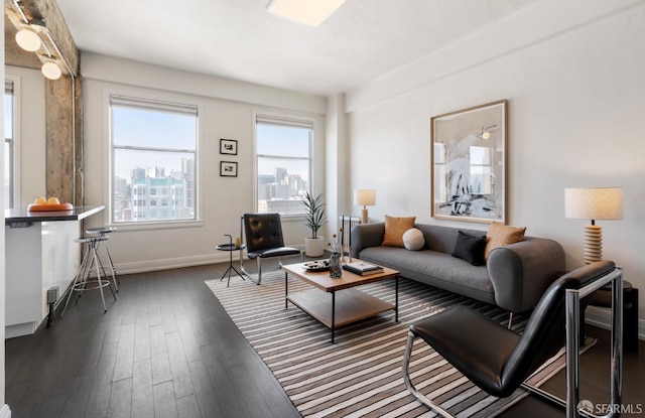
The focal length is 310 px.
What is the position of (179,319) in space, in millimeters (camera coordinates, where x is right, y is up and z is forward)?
(-1307, -1016, 2816)

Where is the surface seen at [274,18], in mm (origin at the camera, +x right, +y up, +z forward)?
(-501, 1994, 3219)

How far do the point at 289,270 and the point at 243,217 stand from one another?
160 centimetres

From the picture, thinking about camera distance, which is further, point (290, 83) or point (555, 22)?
point (290, 83)

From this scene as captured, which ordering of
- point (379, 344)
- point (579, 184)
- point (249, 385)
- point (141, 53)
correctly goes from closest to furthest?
point (249, 385) < point (379, 344) < point (579, 184) < point (141, 53)

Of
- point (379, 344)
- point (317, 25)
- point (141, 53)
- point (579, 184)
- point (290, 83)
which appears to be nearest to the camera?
point (379, 344)

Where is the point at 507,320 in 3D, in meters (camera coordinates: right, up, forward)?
(1.67, -1.01, 2.77)

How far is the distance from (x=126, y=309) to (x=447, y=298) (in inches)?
130

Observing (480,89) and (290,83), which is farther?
(290,83)

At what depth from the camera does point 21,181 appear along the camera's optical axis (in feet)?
12.7

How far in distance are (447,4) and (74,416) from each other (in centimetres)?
416

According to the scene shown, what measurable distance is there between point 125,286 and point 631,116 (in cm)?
538

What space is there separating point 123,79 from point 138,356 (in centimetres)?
385

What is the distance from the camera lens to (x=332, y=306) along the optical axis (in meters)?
2.57

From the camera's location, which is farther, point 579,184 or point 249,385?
point 579,184

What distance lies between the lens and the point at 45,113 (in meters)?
3.91

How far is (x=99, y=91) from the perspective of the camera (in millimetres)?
4234

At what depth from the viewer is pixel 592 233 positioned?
2.47 m

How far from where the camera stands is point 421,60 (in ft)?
13.7

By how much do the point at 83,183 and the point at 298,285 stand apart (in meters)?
3.23

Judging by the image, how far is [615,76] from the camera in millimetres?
2572

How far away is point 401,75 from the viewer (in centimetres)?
450

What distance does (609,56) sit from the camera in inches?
102
